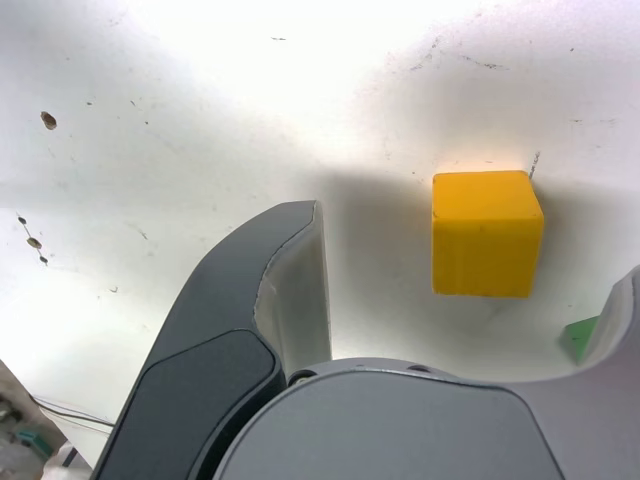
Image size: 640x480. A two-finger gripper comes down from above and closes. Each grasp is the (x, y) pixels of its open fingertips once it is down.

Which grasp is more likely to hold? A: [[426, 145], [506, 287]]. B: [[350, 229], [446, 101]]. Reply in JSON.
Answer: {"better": "A", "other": "misses"}

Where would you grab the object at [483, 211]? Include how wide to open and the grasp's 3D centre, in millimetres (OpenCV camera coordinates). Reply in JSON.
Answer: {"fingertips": [[408, 220], [552, 219]], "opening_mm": 63, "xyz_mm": [74, -9, 180]}

